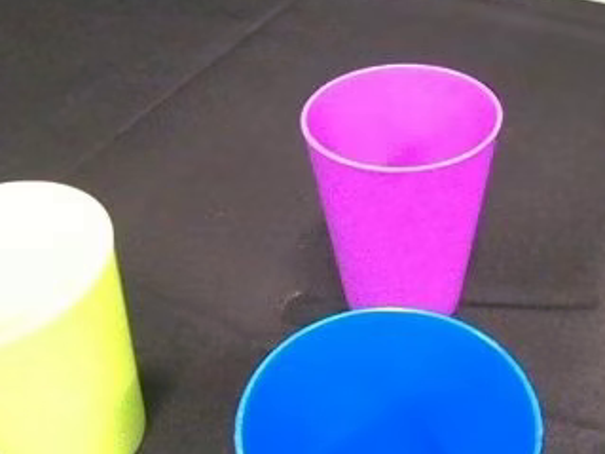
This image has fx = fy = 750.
Which lies at a shorter distance from the camera: point column 200, row 443 or point column 357, row 447? point column 357, row 447
Give the depth of point column 109, row 76 relative to the camera. Give it in centimeters. 44.2 centimeters
Relative to the camera, is point column 408, row 251 nearer than point column 429, row 350? no
Estimate depth: point column 545, row 244. Give it in centimeters. 31.0 centimeters
What's the spatial distance between point column 545, row 244 and point column 59, row 97 in centimeters? 27.3 centimeters
